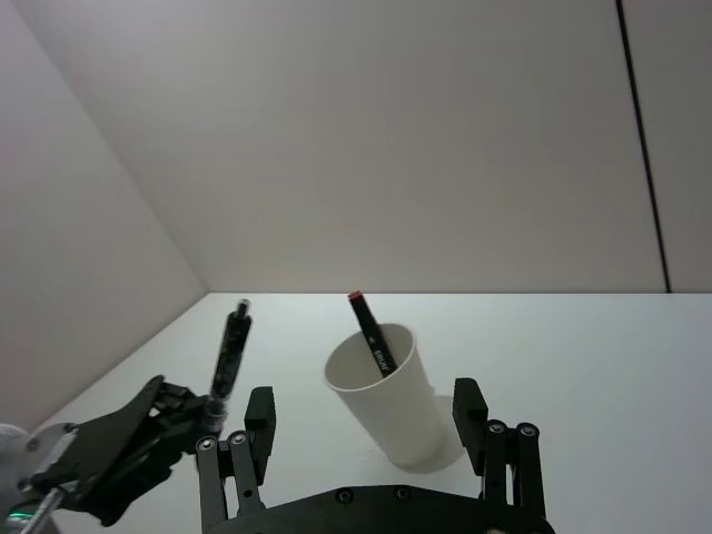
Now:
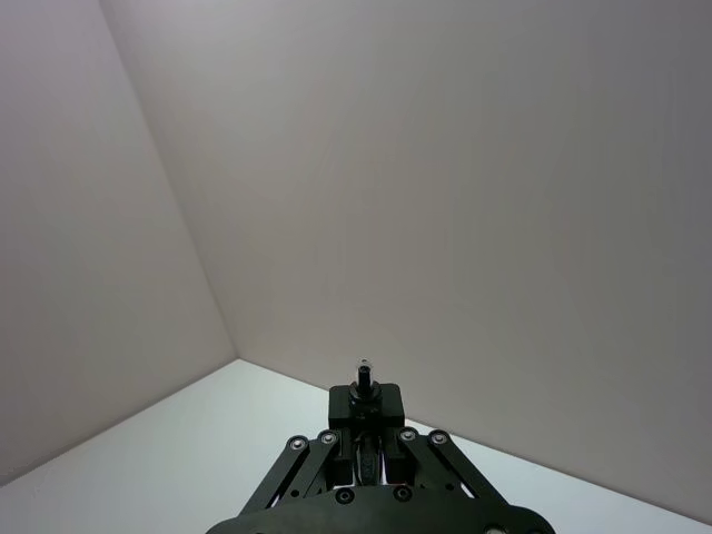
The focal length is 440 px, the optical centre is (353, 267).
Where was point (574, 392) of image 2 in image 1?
[471, 230]
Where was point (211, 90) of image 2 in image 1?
[136, 45]
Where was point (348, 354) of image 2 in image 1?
[306, 255]
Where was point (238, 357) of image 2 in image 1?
[209, 291]
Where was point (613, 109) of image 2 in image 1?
[454, 16]
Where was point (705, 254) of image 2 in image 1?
[524, 107]
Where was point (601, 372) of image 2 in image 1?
[484, 209]
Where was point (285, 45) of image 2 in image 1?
out of view
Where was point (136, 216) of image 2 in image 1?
[85, 178]
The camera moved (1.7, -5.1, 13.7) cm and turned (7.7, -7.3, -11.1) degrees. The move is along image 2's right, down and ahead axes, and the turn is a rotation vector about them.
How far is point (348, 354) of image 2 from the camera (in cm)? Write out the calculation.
Match in image 1: (306, 255)
Lens distortion: small
Corrected for the turn = (306, 255) rotated by (-7.7, 7.3, 11.1) degrees = (359, 311)
Parallax in y = 311 - 354 = -43 px
Pixels from centre = 311 - 267 = 44 px
Depth = (focal length * move down - pixels from centre * move ahead) / parallax = (440 * (-5.1) - 44 * 13.7) / (-43) = (-2244 - 602.8) / (-43) = -2846.8 / (-43) = 66.2 cm
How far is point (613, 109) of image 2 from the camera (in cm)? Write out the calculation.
Match in image 1: (454, 16)
Lens distortion: small
Corrected for the turn = (454, 16) rotated by (-7.7, 7.3, 11.1) degrees = (547, 108)
Parallax in x = 547 - 613 = -66 px
Pixels from centre = 547 - 353 = 194 px
Depth = (focal length * move right - pixels from centre * move ahead) / parallax = (440 * 1.7 - 194 * 13.7) / (-66) = (748 - 2657.8) / (-66) = -1909.8 / (-66) = 28.9 cm
